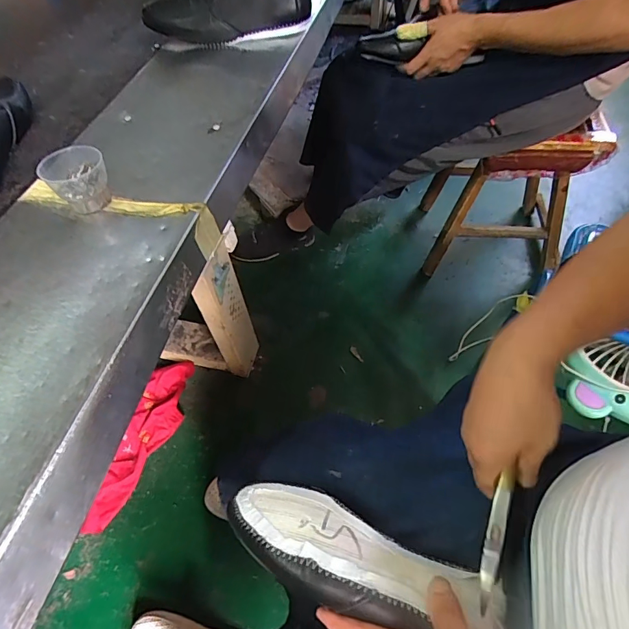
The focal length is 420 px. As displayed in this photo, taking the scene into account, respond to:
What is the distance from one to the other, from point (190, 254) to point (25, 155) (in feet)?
1.26

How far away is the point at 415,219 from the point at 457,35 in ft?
2.08

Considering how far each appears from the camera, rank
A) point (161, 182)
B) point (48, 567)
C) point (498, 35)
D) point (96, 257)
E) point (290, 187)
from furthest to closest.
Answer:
1. point (290, 187)
2. point (498, 35)
3. point (161, 182)
4. point (96, 257)
5. point (48, 567)

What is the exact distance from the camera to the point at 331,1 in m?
0.77

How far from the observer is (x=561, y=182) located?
0.98m

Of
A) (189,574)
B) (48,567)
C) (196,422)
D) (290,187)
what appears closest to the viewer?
(48,567)

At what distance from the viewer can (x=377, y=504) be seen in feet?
1.39

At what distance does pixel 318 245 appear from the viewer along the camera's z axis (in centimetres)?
135.0

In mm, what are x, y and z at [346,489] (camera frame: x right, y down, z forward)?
(33, 182, 436)

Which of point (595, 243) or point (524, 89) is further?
point (524, 89)

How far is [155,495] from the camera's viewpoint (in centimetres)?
96.1

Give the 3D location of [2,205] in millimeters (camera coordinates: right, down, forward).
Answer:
(-411, -144, 554)

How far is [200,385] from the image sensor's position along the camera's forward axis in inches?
42.97

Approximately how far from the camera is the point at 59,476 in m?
0.31

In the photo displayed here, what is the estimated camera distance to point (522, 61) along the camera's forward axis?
29.93 inches

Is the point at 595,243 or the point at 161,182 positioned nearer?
the point at 595,243

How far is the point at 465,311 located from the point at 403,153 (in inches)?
19.43

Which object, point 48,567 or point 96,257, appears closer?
point 48,567

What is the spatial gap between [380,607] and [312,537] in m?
0.08

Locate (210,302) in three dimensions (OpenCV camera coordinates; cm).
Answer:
(-19.8, -2.3, 80.1)

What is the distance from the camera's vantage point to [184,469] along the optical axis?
98.4 cm

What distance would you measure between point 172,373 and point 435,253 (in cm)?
78.4

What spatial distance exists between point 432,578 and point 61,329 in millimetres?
395
